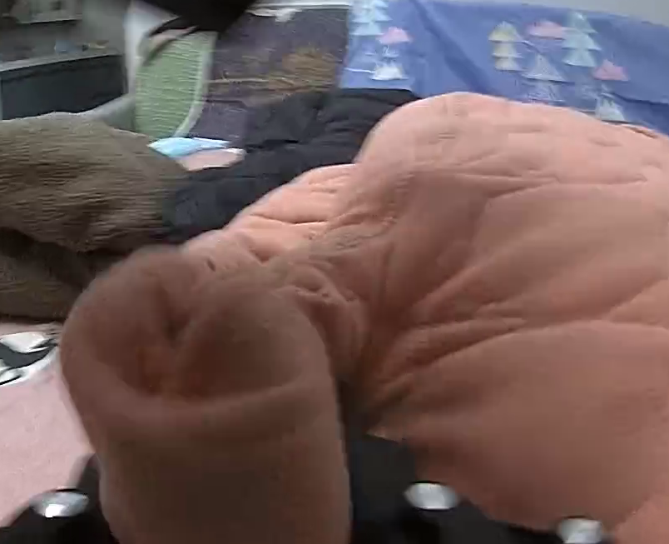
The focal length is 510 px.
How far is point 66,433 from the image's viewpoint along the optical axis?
221 mm

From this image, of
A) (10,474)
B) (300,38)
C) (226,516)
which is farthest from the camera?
(300,38)

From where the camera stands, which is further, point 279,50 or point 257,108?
point 279,50

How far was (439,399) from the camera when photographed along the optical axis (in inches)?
4.80

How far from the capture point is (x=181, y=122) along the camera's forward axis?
4.472 feet

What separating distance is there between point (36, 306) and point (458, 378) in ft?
1.11

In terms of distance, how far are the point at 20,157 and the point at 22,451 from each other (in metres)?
0.25

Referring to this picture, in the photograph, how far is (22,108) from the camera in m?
2.25

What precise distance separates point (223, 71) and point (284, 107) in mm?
953

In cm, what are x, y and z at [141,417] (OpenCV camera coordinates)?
(-2.6, 2.1, 6.6)

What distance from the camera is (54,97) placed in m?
2.39

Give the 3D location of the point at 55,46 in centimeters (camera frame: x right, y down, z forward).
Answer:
(-165.1, -140.3, 256.9)

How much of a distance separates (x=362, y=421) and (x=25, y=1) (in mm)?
3432

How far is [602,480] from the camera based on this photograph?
0.10 meters

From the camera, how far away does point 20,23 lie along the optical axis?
7.984ft

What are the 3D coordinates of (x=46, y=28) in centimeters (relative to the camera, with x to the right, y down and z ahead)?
(-174.1, -154.9, 256.9)

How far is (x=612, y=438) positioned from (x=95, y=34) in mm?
3260

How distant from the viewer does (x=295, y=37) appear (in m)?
1.22

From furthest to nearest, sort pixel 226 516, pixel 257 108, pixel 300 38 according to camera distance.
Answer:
pixel 300 38, pixel 257 108, pixel 226 516

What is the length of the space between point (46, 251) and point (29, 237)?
0.059ft

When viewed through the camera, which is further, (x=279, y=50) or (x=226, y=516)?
(x=279, y=50)

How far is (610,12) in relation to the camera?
1.02m
